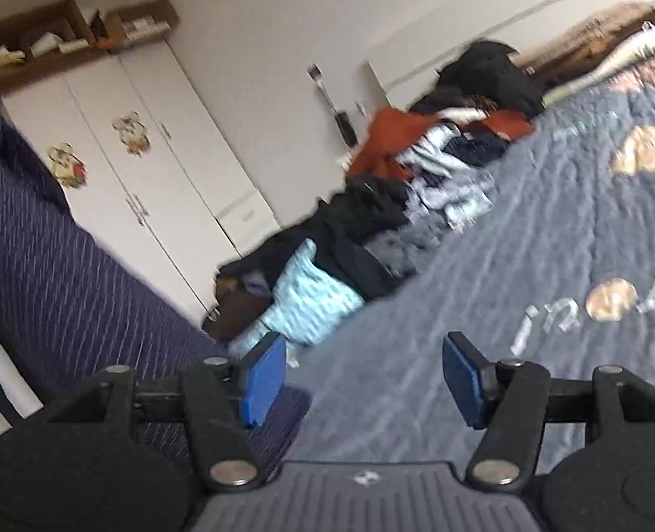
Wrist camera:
- Does the camera see the surface at (177, 185) from a shorter distance than the surface at (623, 57)?
= no
- What's the depth of the surface at (246, 85) in this frame, in centimetres? Round it. Leave out the unit.
= 227
- Depth check: which is nearer the camera, the surface at (302, 167) or the surface at (488, 58)?
= surface at (488, 58)
- Is the separation between the surface at (181, 37) and the camera under 380 cm?
= yes
- Can you estimate how far the surface at (623, 57) is from the surface at (488, 58), in centimetres? Round it. Leave out the unit.
= 45
- How far does the surface at (254, 257) lie from the point of view of this shot, in centimetres? Round it. Leave out the unit.
= 152
- What's the 3D distance the surface at (177, 185) to the surface at (302, 167), in centimetres? Round it. Leave out the unit.
= 67
